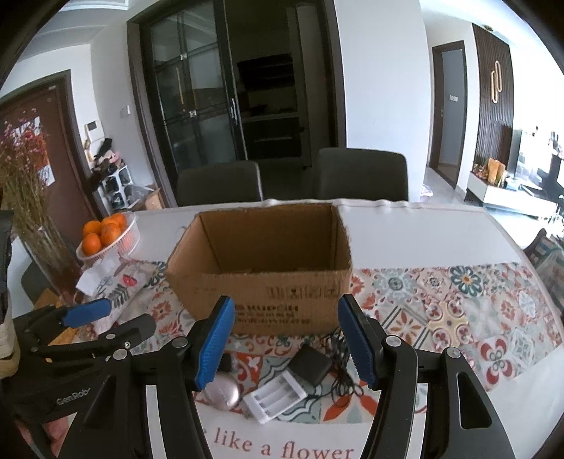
Prompt: i need the depth for the black adapter @ [312, 364]
A. 22.0in
B. 10.1in
Response: B.

Prompt: farther from camera: the surface at [154, 168] or the white battery charger @ [275, 397]?
A. the white battery charger @ [275, 397]
B. the surface at [154, 168]
Response: B.

Prompt: The patterned cloth @ [441, 318] is less than 5in from camera, true?
A. Yes
B. No
Response: B.

Prompt: Checking: how far is the surface at [212, 172] from my camera right now?
A. 129.6in
B. 61.3in
C. 29.0in
Response: C.

Prompt: Is the separation between the surface at [226, 256] and the camera under 10in?
A. Yes
B. No
Response: B.

Prompt: Is the surface at [434, 119] or the surface at [303, 214] the nearer one?
A. the surface at [434, 119]
B. the surface at [303, 214]
Response: B.

